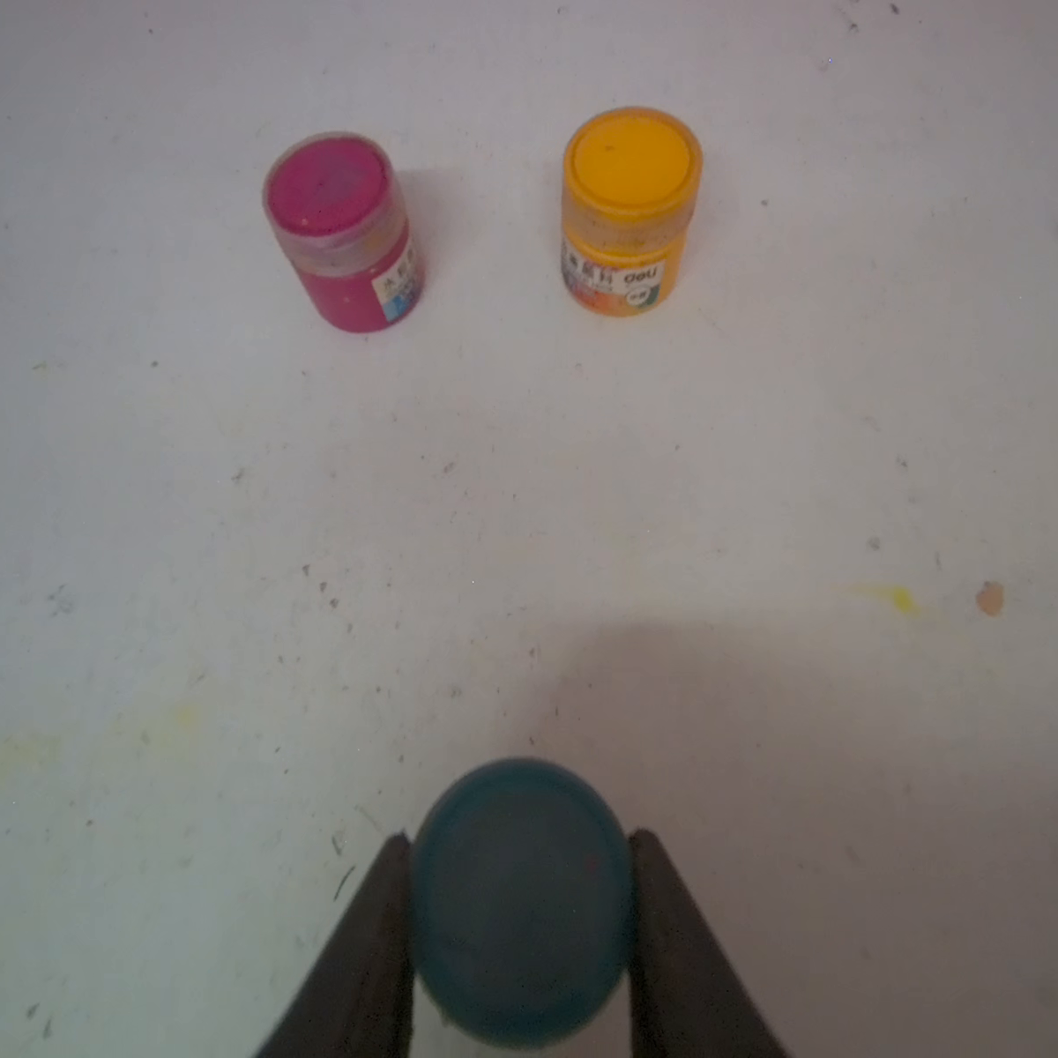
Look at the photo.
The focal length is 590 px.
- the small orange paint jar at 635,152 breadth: 3.0 centimeters
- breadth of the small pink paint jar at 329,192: 3.0 centimeters
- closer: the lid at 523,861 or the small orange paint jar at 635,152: The lid
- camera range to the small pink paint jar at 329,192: 14.1 centimeters
